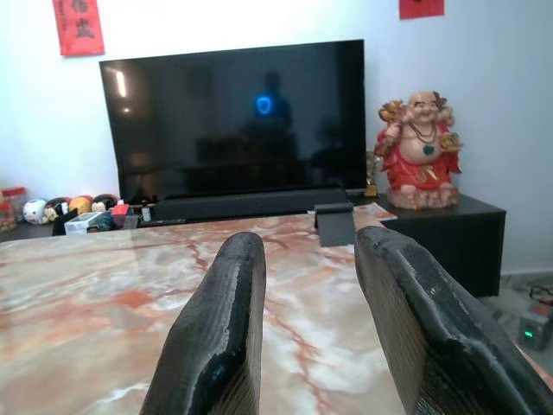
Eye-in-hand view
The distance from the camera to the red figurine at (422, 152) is 1.28 metres.
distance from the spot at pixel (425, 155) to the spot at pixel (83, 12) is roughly 1.48 metres
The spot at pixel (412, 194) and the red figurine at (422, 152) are 0.16 metres apart.
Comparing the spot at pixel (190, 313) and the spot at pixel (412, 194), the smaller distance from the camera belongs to the spot at pixel (190, 313).
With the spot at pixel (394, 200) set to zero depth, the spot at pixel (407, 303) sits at -1.28 metres.
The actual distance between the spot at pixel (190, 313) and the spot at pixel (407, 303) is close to 0.04 metres.
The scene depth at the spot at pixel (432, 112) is 1.27 metres.
